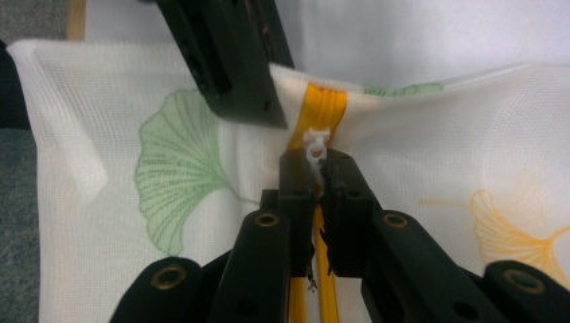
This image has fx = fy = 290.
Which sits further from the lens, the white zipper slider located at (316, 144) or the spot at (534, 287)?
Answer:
My answer is the white zipper slider located at (316, 144).
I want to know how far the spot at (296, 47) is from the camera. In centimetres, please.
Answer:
It's about 12.5 centimetres away.
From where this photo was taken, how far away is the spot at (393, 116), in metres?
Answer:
Maybe 0.100 metres.
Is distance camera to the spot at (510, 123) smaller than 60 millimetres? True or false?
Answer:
false
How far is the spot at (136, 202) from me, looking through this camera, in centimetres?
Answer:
Estimated at 12.0 centimetres.
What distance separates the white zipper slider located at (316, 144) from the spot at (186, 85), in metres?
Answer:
About 0.063 metres.
